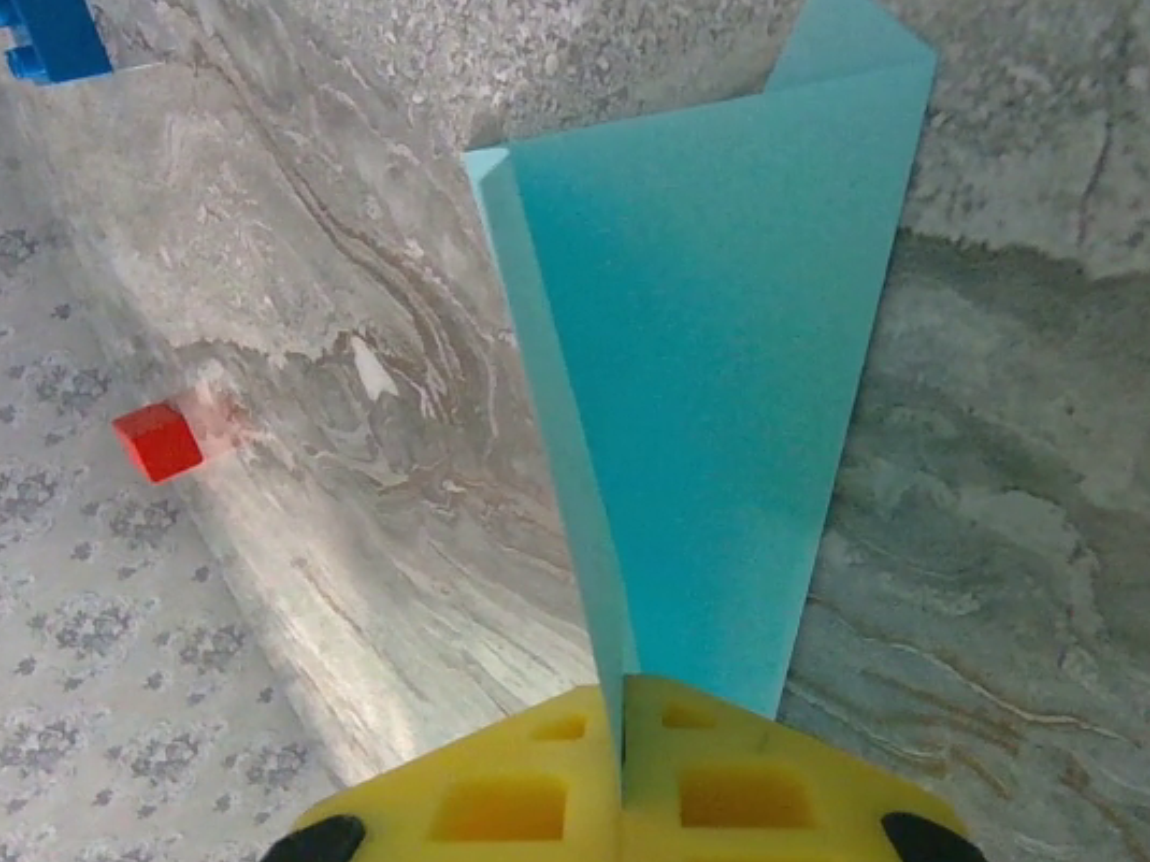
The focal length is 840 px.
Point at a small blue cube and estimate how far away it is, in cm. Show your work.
Position in the image: (59, 48)
Edge pixels: (16, 42), (90, 12)
Size in the image = sqrt((90 - 16)^2 + (42 - 12)^2) = 80 px
Real size ≈ 2.6 cm
Depth = focal length * real size / size in the image = 840 * 2.6 / 80 = 27.3 cm
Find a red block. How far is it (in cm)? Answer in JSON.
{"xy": [160, 441], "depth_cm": 47.1}
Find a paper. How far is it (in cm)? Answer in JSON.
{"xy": [693, 254], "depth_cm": 9.9}
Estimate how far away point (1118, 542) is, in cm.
8.0
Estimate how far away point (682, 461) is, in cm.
11.5
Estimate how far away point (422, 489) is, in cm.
22.4
